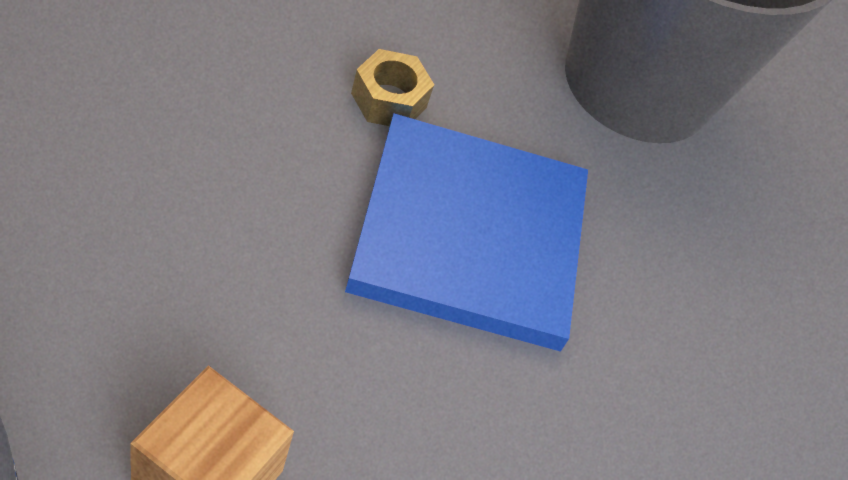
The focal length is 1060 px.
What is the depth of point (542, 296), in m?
0.360
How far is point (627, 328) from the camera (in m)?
0.371
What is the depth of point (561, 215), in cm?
38.2
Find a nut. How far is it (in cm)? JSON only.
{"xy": [392, 75], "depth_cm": 40.8}
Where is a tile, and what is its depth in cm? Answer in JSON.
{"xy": [472, 233], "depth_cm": 36.9}
